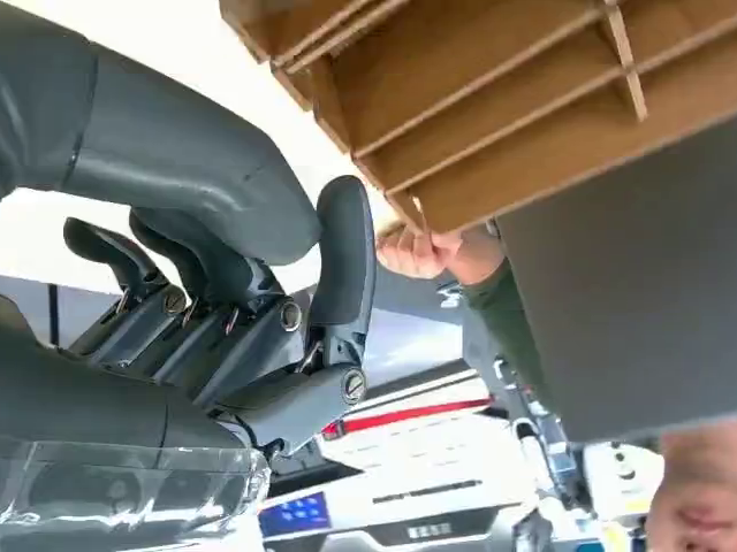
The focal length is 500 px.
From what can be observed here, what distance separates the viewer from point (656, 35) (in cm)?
18.9

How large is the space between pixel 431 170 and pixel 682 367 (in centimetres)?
16.0

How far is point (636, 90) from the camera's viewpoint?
7.79 inches

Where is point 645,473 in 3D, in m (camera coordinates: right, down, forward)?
(0.927, 0.666, 1.753)

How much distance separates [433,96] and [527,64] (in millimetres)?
42

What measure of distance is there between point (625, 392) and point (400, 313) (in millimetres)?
3575

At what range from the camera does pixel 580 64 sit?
198mm

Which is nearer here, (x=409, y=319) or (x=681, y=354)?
(x=681, y=354)

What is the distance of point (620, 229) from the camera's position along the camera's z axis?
0.986 feet

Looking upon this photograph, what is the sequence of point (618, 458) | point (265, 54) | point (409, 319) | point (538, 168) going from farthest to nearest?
point (409, 319) > point (618, 458) > point (538, 168) > point (265, 54)

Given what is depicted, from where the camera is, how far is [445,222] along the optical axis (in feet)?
0.803

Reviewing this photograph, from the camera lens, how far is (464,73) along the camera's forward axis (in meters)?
0.196

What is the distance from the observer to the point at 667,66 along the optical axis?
210 mm

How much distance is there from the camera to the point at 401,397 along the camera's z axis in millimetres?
6231

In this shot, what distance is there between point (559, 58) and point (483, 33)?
32 millimetres

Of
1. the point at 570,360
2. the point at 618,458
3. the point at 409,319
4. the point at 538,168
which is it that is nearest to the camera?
the point at 538,168

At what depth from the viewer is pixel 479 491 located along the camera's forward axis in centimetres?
647.3

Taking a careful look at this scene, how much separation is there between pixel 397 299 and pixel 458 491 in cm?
404.1

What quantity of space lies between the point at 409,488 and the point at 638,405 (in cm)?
703.2

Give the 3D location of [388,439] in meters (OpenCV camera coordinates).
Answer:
(0.264, 2.263, 6.896)

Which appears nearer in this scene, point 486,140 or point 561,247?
point 486,140

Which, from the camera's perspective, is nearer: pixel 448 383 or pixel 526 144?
pixel 526 144

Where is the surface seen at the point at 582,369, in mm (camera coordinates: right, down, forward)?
(115, 51, 281)
